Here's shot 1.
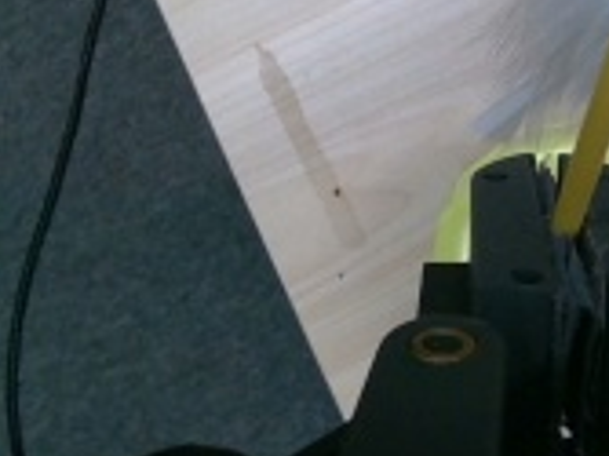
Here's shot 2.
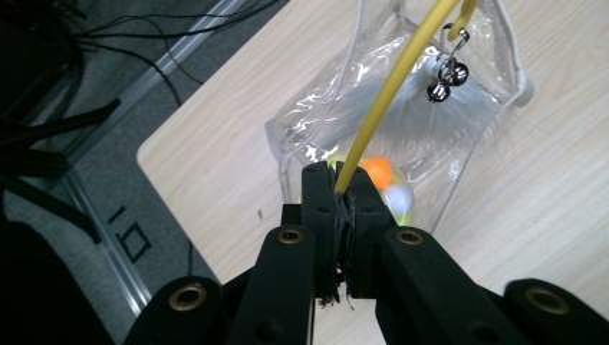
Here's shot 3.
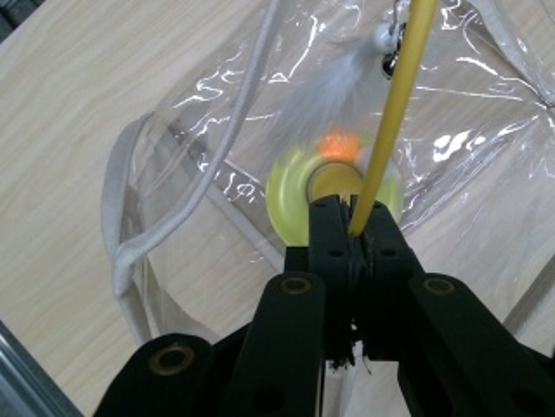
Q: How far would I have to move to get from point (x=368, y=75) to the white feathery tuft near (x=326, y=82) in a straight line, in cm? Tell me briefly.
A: Roughly 3.2 centimetres.
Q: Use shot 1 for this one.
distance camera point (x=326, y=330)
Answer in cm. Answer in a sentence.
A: I'd say 31.1 centimetres.
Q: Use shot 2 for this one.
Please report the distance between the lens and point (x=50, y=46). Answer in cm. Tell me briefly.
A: Somewhere near 124.9 centimetres.
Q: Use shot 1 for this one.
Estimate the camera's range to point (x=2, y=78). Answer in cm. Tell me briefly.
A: Close to 109.4 centimetres.
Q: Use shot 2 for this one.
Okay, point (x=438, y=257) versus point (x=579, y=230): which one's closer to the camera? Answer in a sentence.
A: That's point (x=438, y=257).
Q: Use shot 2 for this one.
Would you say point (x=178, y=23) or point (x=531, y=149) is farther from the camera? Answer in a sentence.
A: Point (x=178, y=23) lies farther out.
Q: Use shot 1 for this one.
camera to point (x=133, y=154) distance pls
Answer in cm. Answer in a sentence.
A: I'd estimate 103.5 centimetres.
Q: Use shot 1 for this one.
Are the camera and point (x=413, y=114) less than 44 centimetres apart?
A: Yes
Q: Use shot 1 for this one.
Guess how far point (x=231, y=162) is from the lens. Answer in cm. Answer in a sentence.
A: I'd say 32.4 centimetres.
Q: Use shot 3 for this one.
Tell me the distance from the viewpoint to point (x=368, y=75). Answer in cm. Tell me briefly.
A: Approximately 28.2 centimetres.
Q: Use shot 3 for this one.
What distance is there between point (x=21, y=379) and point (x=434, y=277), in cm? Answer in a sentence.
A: The distance is about 127.0 centimetres.
